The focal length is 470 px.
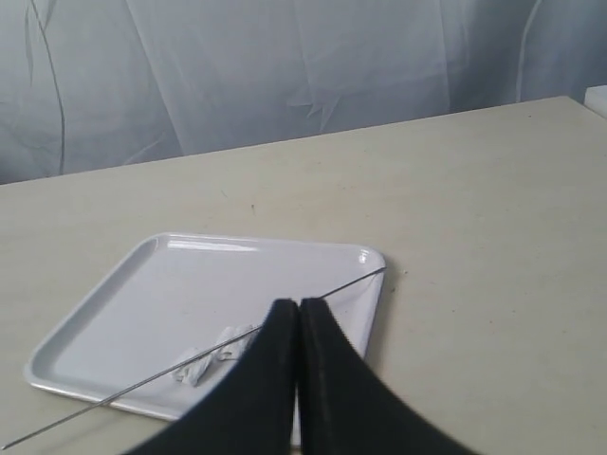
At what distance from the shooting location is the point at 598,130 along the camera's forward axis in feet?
1.84

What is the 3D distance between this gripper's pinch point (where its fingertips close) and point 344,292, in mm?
280

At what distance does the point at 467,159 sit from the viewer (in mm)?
558

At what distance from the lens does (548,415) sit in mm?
280

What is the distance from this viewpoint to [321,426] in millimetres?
66

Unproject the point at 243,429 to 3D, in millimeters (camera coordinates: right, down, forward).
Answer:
(-8, 30, 64)

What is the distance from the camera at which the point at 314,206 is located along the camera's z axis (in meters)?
0.53

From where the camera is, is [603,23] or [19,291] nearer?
[19,291]

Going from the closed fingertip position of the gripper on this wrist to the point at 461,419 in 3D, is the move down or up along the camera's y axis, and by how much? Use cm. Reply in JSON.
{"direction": "down", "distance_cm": 9.7}

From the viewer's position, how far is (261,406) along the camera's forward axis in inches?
2.78

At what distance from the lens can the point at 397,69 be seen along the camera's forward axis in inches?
29.76

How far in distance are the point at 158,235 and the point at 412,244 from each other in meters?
0.27

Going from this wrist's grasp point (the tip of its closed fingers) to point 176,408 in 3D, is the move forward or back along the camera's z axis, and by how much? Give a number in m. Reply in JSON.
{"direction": "forward", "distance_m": 0.204}

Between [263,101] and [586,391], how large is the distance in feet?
2.09

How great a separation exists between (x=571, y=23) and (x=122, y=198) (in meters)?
0.70

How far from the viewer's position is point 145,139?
2.819 ft

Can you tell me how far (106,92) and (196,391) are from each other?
2.086 feet

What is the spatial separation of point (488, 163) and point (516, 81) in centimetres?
29.6

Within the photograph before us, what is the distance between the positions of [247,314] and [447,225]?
211 mm

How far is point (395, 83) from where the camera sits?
769mm

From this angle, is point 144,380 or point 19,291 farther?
point 19,291

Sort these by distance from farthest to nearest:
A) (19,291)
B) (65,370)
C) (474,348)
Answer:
(19,291) > (65,370) > (474,348)

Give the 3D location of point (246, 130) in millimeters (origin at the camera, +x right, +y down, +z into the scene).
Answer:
(-99, -139, 834)

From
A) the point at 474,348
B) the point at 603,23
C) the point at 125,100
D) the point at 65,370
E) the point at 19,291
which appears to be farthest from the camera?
the point at 125,100

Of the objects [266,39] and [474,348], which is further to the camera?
[266,39]

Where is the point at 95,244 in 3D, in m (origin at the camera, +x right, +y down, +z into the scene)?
(-0.235, 0.041, 0.535)

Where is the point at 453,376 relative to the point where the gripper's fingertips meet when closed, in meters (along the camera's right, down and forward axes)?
(0.102, 0.080, 0.193)
